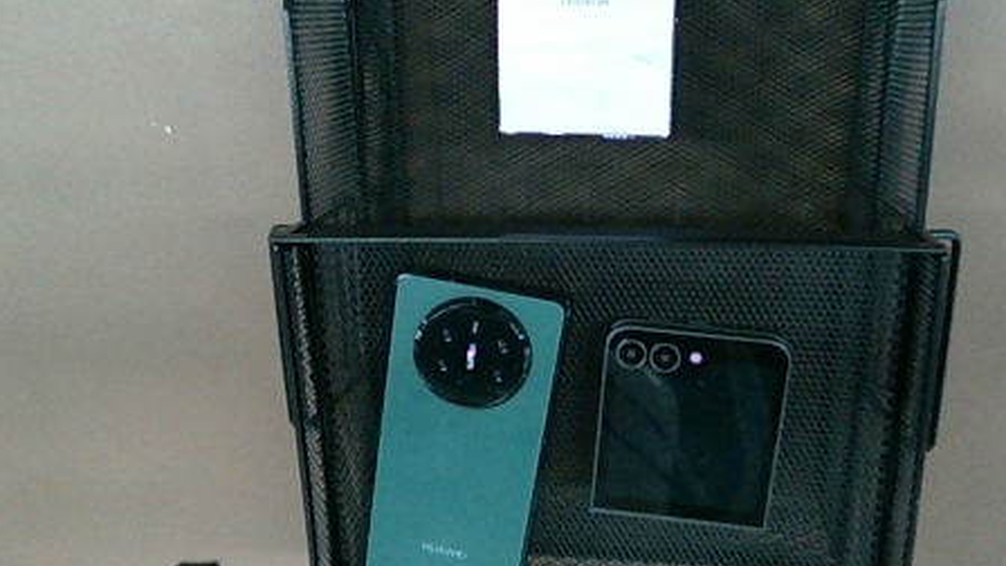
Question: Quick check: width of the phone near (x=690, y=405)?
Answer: 71 mm.

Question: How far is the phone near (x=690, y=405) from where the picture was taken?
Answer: 344 mm.

